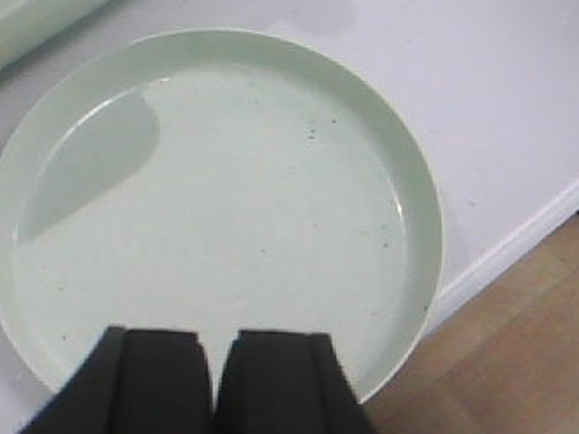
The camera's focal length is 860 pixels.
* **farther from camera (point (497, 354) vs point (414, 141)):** point (497, 354)
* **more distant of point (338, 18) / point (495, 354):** point (495, 354)
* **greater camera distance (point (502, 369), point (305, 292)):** point (502, 369)
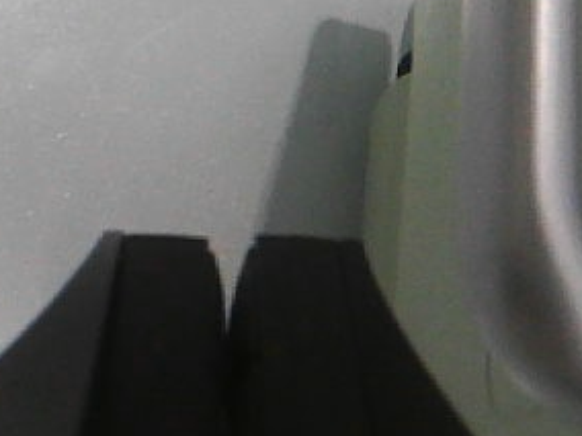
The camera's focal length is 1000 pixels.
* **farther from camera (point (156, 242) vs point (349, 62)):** point (349, 62)
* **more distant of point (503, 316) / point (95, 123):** point (95, 123)
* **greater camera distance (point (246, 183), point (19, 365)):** point (246, 183)
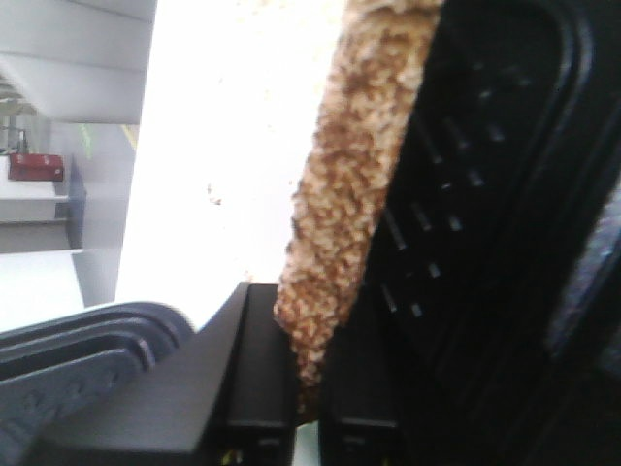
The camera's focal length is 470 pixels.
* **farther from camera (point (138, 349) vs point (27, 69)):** point (27, 69)
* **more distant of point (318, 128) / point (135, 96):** point (135, 96)
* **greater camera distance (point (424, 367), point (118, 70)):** point (118, 70)
